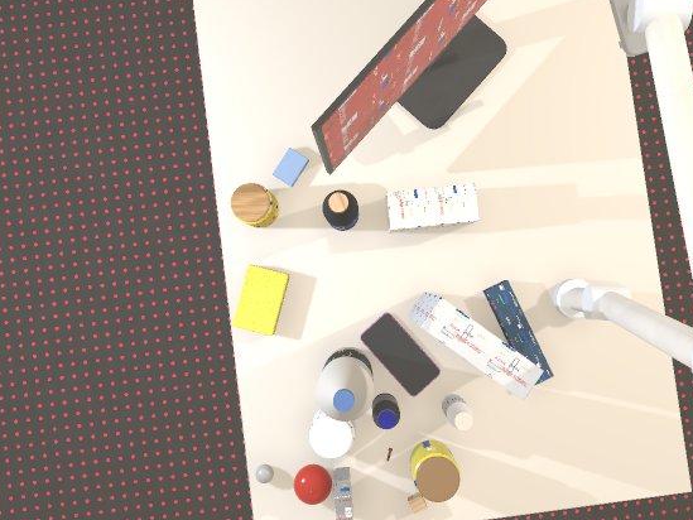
Question: Straight-line distance, the monitor at (446, 20) to the box at (432, 207)? No need to be exact. Don't use digits.
Answer: One foot.

Question: Is the box at (432, 207) further back in the scene than the monitor at (446, 20)?
Answer: Yes.

Question: Camera distance of pixel (250, 6)? No need to be exact. Don't use digits.
Answer: Four feet.

Question: Based on this photo, what's the distance between pixel (152, 148) and pixel (458, 497)? No need to be exact. Don't use digits.
Answer: Four feet.

Question: Give the depth of the jar at (331, 436) relative to the camera. No need to be exact. Don't use digits.
Answer: Four feet.

